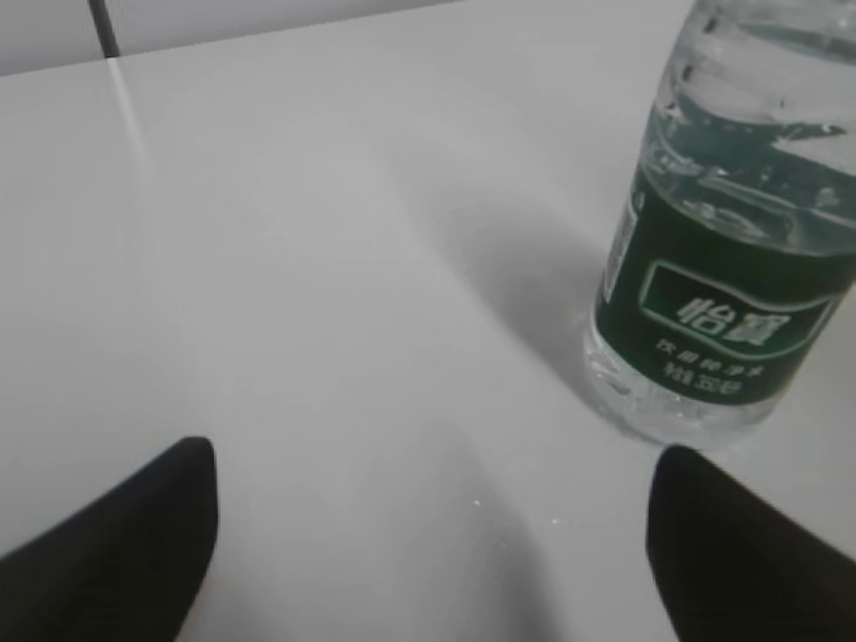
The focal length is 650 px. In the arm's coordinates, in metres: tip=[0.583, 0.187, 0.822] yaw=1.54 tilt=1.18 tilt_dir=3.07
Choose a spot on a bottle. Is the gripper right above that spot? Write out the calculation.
Bottle: pixel (729, 256)
Where the gripper would land: (419, 586)
Offset right in the image ≈ 0.057 m
Offset up in the image ≈ 0.041 m
Image right, in the arm's axes = (cos(yaw), sin(yaw)) = (cos(1.54), sin(1.54)) = (0.031, 1.000)
Image up, in the arm's axes = (-sin(yaw), cos(yaw)) = (-1.000, 0.031)
Move = offset right × image right + offset up × image up = 0.057 × (0.031, 1.000) + 0.041 × (-1.000, 0.031) = (-0.039, 0.058) m
Goal = tip + move = (0.583, 0.187) + (-0.039, 0.058) = (0.544, 0.245) m
Distance to move = √((-0.039)² + 0.058²) = 0.070 m
Lined up (within 0.02 m)? 0.070 ≥ 0.02, so no
